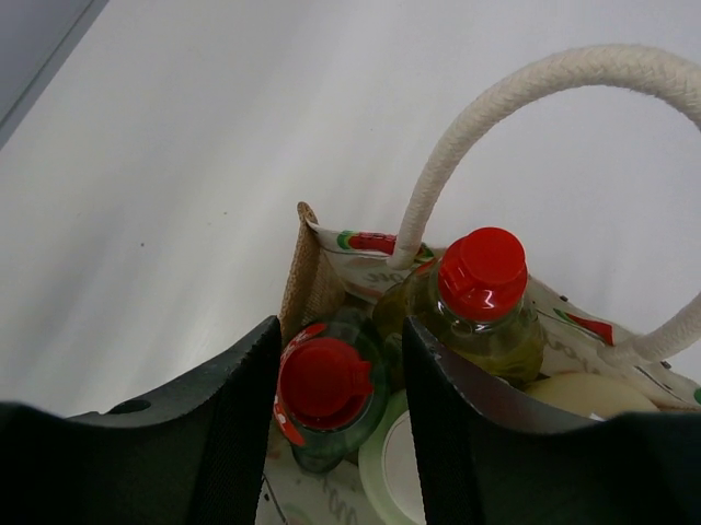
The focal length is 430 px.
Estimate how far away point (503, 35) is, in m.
0.41
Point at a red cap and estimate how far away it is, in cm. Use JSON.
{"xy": [483, 272], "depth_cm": 13.6}
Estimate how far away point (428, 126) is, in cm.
39.3
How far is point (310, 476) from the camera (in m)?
0.23
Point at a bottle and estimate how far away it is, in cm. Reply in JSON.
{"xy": [332, 396], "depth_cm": 13.1}
